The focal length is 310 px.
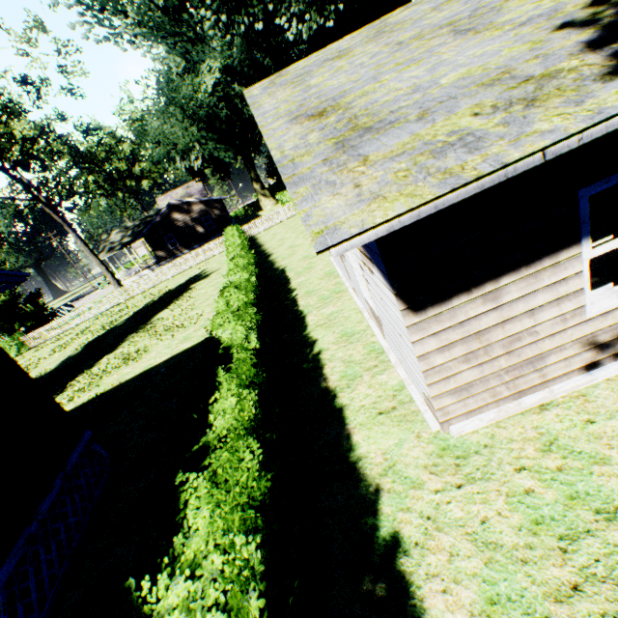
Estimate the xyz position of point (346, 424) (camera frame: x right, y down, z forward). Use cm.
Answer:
(65, 201, 539)

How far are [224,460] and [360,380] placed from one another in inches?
133

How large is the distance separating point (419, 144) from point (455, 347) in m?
2.49

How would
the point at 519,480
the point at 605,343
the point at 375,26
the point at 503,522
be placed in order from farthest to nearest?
the point at 375,26 → the point at 605,343 → the point at 519,480 → the point at 503,522

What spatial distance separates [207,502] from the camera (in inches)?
115

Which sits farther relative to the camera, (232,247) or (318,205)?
(232,247)

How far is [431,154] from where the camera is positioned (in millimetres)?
2074

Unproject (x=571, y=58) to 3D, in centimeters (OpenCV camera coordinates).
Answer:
(192, -183, 226)

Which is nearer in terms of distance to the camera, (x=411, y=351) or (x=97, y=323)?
(x=411, y=351)

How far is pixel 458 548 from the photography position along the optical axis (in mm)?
3289

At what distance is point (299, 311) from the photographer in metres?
10.4

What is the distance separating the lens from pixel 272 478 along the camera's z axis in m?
4.48

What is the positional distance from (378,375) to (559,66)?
4.96m

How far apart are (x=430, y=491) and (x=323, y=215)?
3.73 metres

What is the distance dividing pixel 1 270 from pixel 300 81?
679 centimetres

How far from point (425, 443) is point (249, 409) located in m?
2.57

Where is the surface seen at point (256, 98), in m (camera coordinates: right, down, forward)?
(-0.99, -3.98, 5.83)

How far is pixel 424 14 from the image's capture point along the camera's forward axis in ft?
17.4

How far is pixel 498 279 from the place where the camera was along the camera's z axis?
348cm

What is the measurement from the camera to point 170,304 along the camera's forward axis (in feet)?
66.0

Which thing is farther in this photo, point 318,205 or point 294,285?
point 294,285

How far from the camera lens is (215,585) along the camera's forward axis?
231 centimetres

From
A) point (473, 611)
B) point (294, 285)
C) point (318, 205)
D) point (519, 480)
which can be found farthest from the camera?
point (294, 285)
